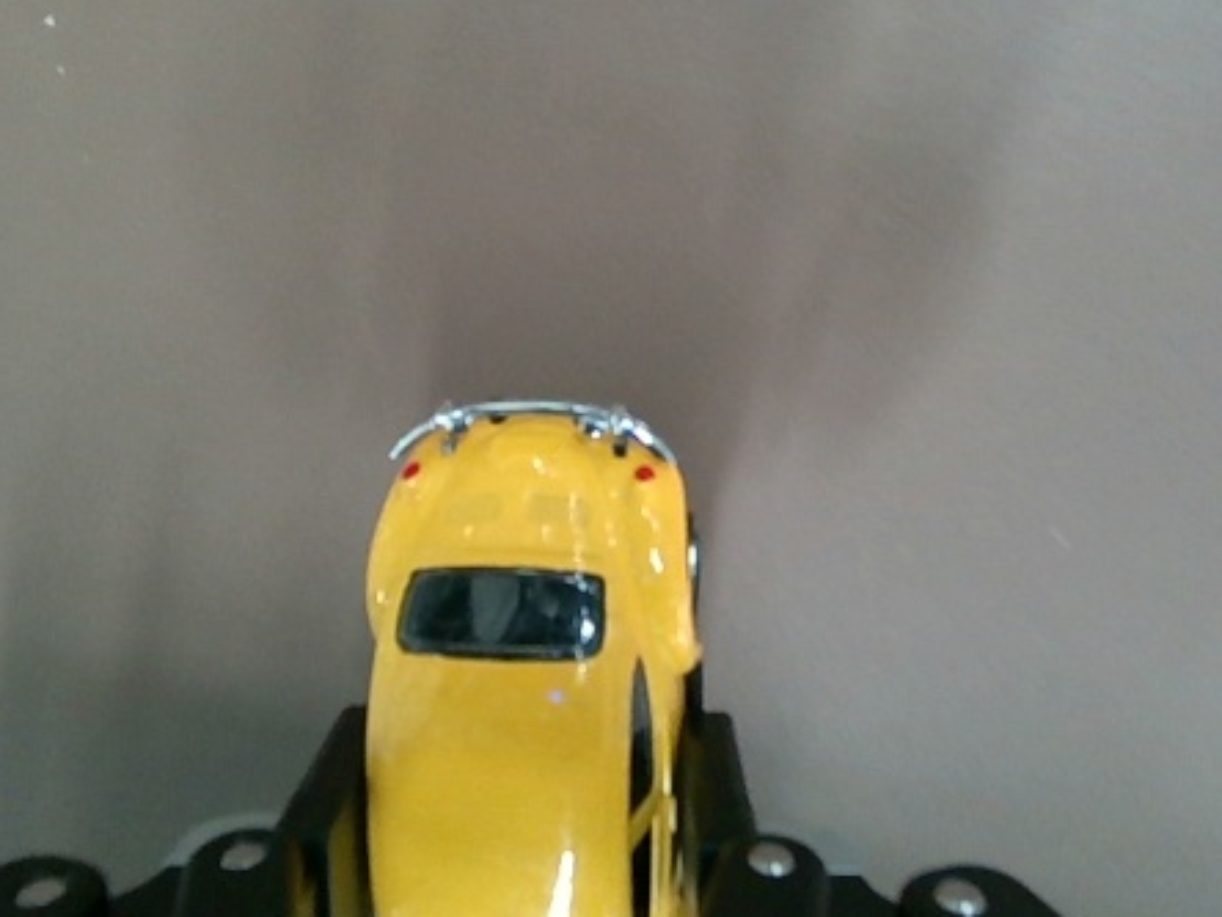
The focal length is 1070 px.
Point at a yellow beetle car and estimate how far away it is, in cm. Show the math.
Location: (535, 552)
Endpoints: (370, 721), (681, 721)
Apparent span = 681 - 370 = 311 px
Physical span: about 4.0 cm
Depth = focal length * physical span / apparent span = 1070 * 4.0 / 311 = 13.8 cm
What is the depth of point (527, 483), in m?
0.139
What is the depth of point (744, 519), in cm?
19.7
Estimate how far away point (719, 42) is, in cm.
18.1
